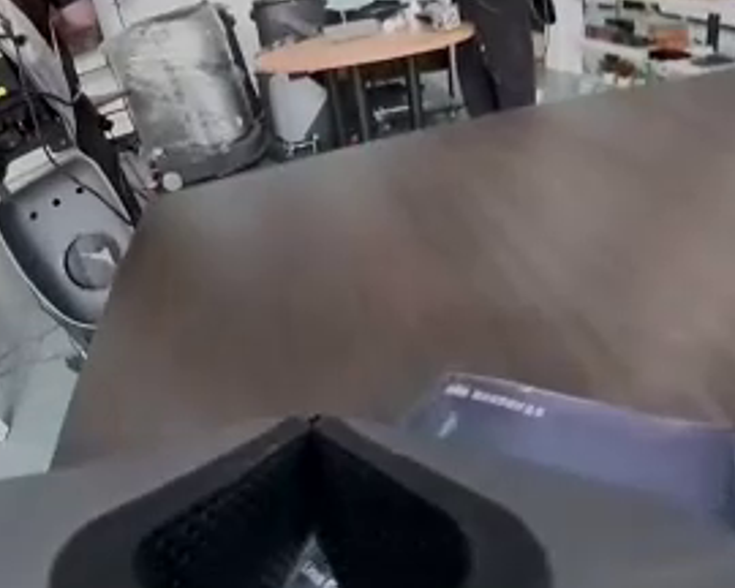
Q: i need the depth for pixel 254,292
A. 0.741 m B. 0.338 m
A: B. 0.338 m
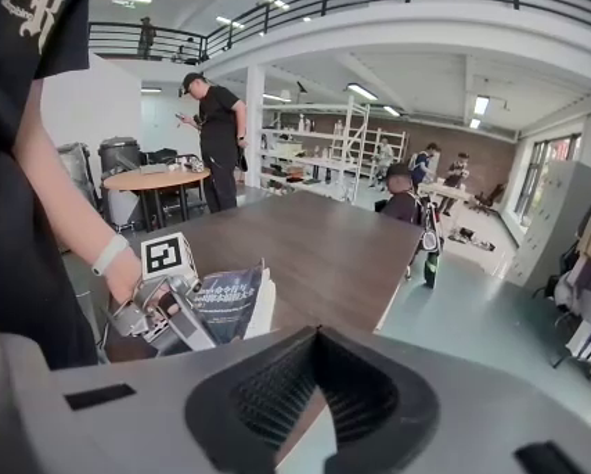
Q: i need the depth for pixel 198,204
A. 2.953 m B. 1.790 m
A: A. 2.953 m
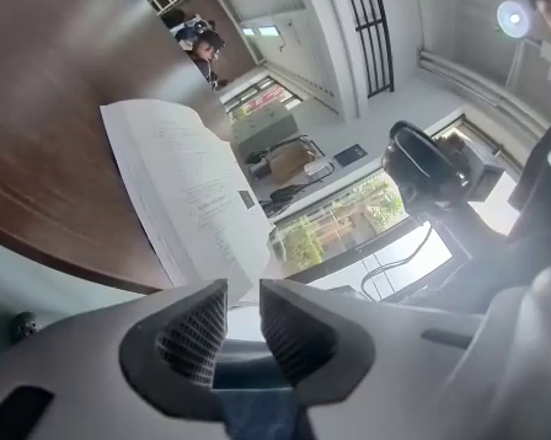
Q: i need the depth for pixel 384,213
A. 2.607 m B. 9.495 m C. 4.975 m D. 18.122 m
A: A. 2.607 m
